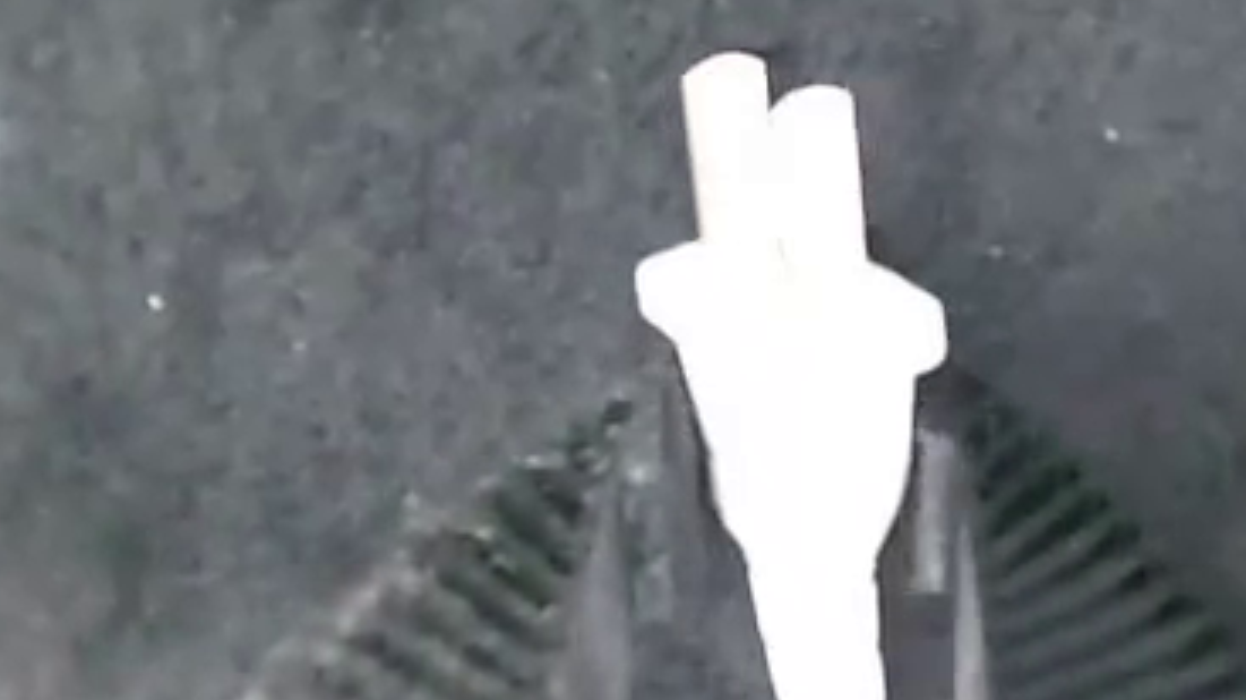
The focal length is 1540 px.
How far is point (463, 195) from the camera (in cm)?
11.4
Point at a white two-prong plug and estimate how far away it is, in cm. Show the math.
Pixel: (785, 334)
Endpoints: (700, 430), (944, 344)
Span in the image = √((944 − 700)² + (430 − 344)²) = 259 px
Real span ≈ 1.9 cm
Depth = focal length × real span / span in the image = 1540 × 1.9 / 259 = 11.3 cm
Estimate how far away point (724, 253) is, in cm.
11.2
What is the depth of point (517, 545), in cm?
10.4
